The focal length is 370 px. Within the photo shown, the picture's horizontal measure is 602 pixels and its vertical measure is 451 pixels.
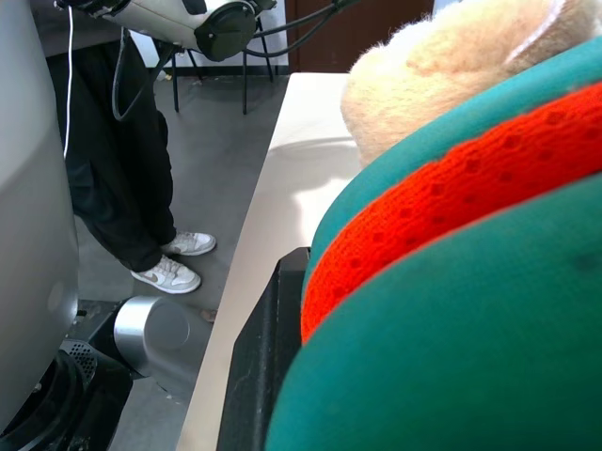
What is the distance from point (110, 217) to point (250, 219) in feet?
2.093

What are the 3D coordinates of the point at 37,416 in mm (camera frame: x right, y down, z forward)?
(-188, 139, 266)

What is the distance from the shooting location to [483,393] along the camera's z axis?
51 millimetres

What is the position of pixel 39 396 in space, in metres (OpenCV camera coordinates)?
(-0.188, 0.126, 0.269)

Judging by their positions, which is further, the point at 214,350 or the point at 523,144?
the point at 214,350

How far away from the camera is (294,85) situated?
629mm

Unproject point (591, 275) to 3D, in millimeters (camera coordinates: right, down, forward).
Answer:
(39, 7, 48)

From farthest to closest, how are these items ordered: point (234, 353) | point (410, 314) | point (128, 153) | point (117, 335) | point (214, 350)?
point (128, 153), point (117, 335), point (214, 350), point (234, 353), point (410, 314)

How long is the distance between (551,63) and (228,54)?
13.75 inches

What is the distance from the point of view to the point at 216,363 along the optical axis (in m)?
0.262

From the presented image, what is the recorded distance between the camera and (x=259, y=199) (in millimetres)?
392

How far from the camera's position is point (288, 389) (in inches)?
2.39

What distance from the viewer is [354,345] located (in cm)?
5.6

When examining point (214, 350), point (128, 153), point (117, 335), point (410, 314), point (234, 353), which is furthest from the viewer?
point (128, 153)

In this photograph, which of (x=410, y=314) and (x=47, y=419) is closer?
(x=410, y=314)

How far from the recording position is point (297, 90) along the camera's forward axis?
60.9cm

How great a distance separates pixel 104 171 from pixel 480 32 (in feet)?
2.841

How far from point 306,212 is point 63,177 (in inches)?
8.46

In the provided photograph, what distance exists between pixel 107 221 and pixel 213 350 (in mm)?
727

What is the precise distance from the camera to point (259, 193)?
400mm

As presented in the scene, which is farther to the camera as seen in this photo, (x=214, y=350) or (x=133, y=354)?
(x=133, y=354)

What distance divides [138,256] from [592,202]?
40.47 inches

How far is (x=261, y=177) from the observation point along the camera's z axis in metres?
0.423
